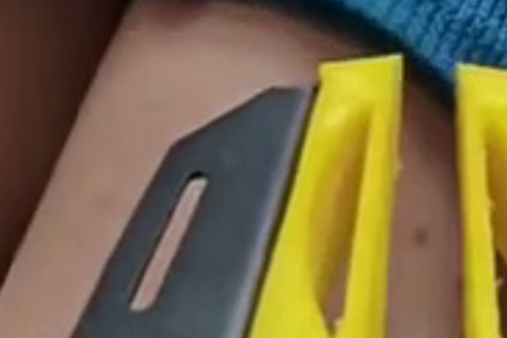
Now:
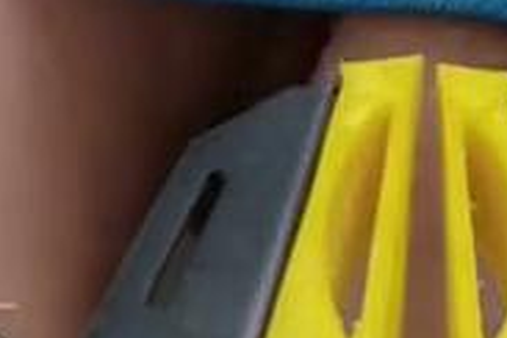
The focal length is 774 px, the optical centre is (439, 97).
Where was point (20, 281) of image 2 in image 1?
out of view
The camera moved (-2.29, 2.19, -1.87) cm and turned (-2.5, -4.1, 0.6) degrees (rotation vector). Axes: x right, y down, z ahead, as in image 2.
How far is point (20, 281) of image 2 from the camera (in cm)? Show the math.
Match in image 1: out of view, so can't triangulate
Depth by eye ≈ 24.2 cm
